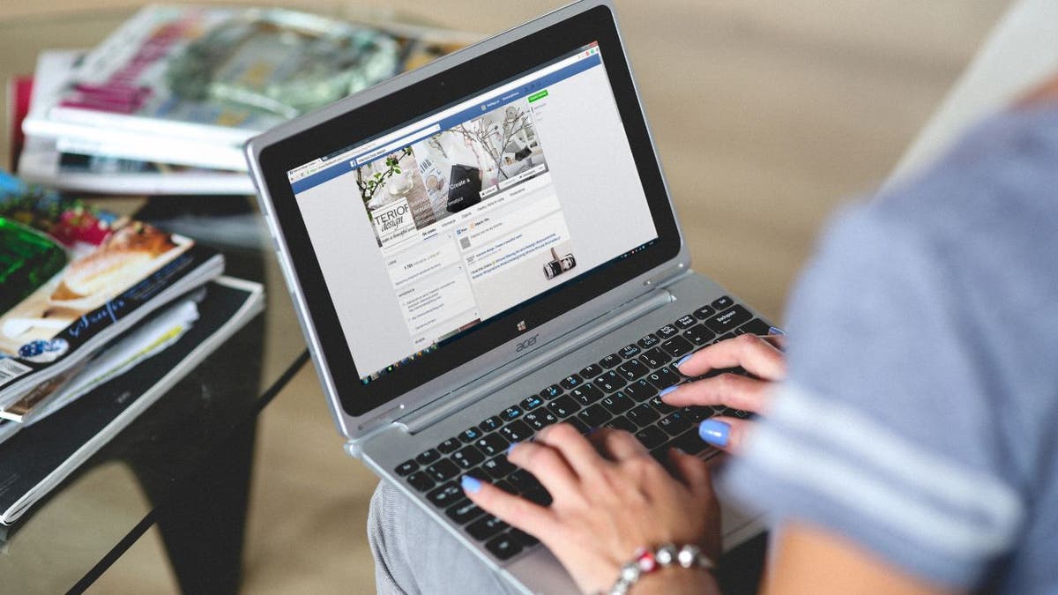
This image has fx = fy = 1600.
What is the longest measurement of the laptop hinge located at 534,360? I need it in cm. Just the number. 18.5
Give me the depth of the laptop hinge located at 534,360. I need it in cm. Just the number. 99.9
